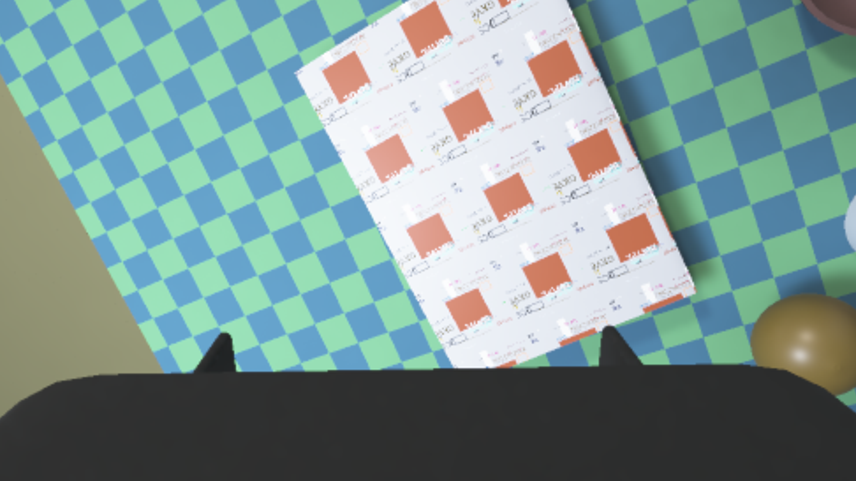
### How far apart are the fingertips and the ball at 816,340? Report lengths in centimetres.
Close to 25.2 centimetres.

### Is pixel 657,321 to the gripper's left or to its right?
Pixel 657,321? right.

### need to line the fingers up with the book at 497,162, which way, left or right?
Right, as far as I can tell.

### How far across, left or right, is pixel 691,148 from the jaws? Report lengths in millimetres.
About 157 millimetres to the right, I think.

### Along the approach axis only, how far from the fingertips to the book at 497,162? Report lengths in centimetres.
Still 19.7 centimetres.

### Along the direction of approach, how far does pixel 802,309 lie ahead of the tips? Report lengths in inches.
Around 5.9 inches forward.

